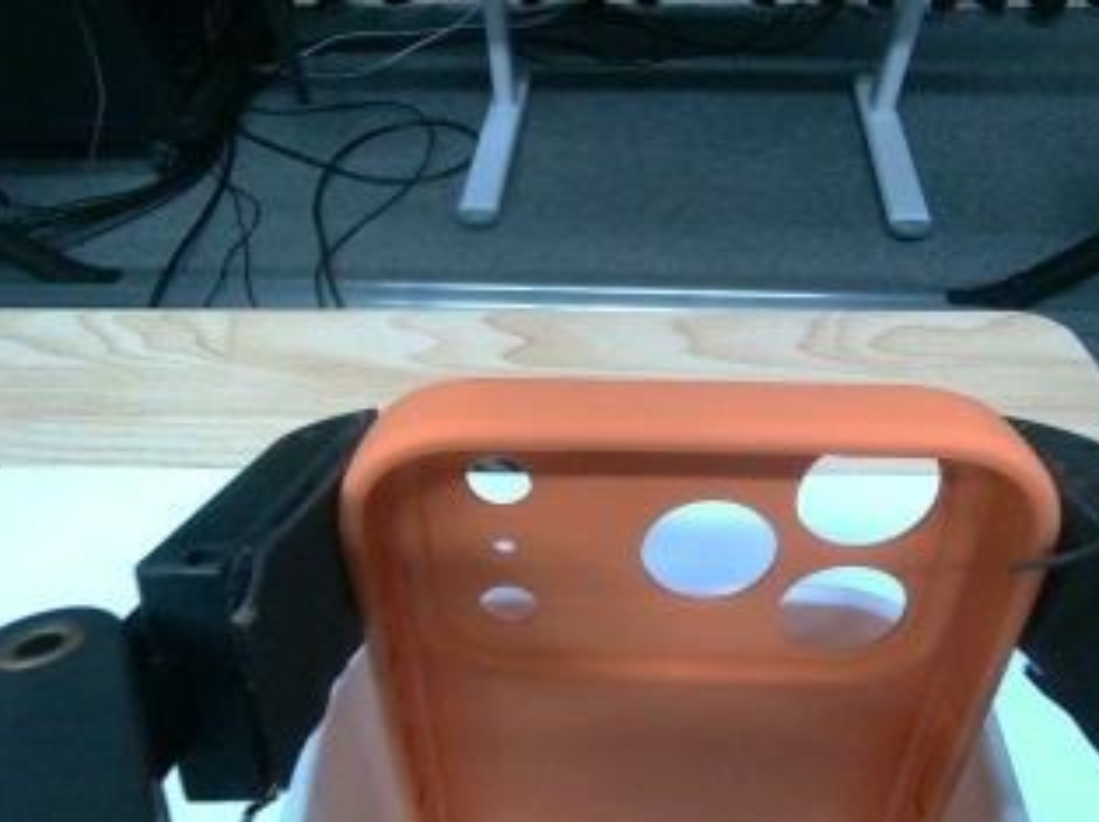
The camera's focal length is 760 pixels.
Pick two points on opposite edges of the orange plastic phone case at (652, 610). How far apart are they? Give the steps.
Real span ≈ 7.2 cm
Edges: (365, 610), (1027, 610)
Apparent span = 1027 − 365 = 662 px
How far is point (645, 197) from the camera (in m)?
1.38
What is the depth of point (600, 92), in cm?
160.7
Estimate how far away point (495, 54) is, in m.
1.45
